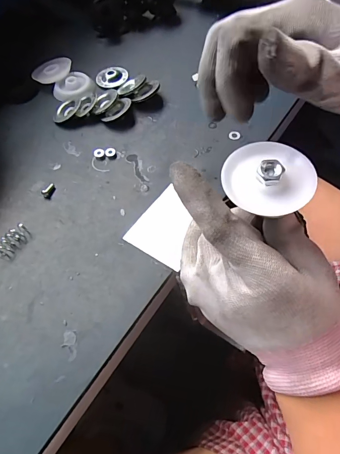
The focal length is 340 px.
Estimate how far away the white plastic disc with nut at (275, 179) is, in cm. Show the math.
Opposite edges: (220, 179), (317, 179)
Physical size: about 5.2 cm
Apparent size = 317 - 220 = 97 px
Depth = focal length * physical size / apparent size = 340 * 5.2 / 97 = 18.2 cm
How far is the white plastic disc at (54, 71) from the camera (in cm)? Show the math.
Opposite edges: (32, 79), (71, 62)
Physical size: about 5.3 cm
Apparent size = sqrt((71 - 32)^2 + (79 - 62)^2) = 43 px
Depth = focal length * physical size / apparent size = 340 * 5.3 / 43 = 41.9 cm
